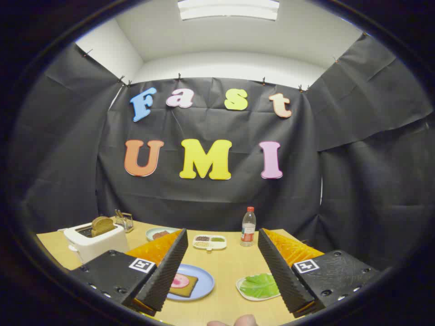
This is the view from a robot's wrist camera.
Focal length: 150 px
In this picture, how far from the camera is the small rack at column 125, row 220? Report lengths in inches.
Approximately 24.2 inches

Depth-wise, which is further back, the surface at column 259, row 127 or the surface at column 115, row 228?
The surface at column 259, row 127

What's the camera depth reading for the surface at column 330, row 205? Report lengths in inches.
Approximately 30.0 inches

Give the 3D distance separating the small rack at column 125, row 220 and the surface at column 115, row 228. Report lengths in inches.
Approximately 12.9 inches

